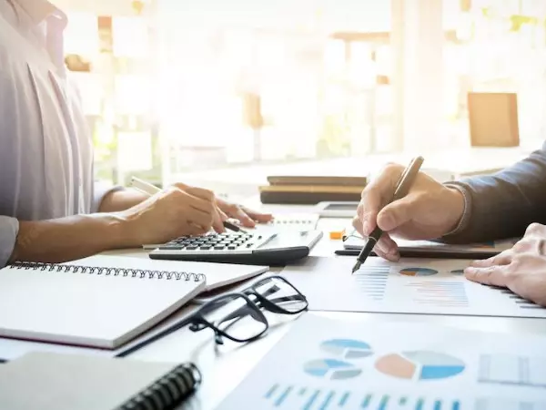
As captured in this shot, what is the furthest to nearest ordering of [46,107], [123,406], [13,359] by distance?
1. [46,107]
2. [13,359]
3. [123,406]

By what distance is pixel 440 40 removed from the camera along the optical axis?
219 centimetres

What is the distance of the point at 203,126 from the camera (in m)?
2.17

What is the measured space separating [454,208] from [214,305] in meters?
0.49

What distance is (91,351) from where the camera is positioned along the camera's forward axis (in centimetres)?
54

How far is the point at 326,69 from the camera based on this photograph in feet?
7.06

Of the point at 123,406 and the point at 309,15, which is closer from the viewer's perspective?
the point at 123,406

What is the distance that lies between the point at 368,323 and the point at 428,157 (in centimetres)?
157

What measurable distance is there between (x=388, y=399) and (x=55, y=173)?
40.3 inches

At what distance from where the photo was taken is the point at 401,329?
58 centimetres

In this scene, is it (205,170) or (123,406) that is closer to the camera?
(123,406)

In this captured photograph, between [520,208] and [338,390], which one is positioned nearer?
[338,390]

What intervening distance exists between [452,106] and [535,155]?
113 centimetres

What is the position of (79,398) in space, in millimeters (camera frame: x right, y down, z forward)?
(-128, 128, 423)

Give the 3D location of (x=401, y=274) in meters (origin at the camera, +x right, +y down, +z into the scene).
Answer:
(0.17, 0.09, 0.82)

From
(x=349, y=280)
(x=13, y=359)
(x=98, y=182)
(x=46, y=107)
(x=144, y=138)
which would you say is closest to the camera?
(x=13, y=359)

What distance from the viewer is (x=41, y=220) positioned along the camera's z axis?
1238mm

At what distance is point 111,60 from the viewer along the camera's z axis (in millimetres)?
2067

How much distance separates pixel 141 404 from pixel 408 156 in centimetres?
192

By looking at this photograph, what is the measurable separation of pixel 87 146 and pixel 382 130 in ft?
3.64

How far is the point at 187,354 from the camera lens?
1.80 ft

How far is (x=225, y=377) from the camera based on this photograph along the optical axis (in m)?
0.50

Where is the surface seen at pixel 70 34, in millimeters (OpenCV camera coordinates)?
(-641, -541, 2029)
